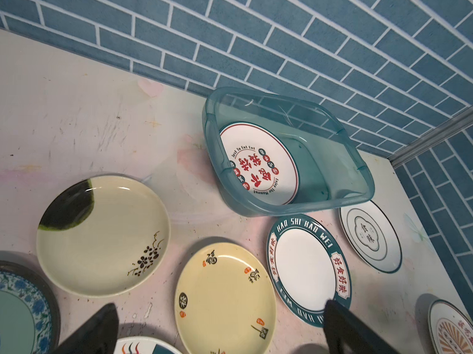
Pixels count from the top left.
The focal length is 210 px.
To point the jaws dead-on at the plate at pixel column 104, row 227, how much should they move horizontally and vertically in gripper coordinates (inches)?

left by 6.2 in; down by 3.4 in

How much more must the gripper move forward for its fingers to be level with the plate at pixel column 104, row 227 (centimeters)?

16.7 cm

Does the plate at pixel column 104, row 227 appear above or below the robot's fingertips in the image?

above

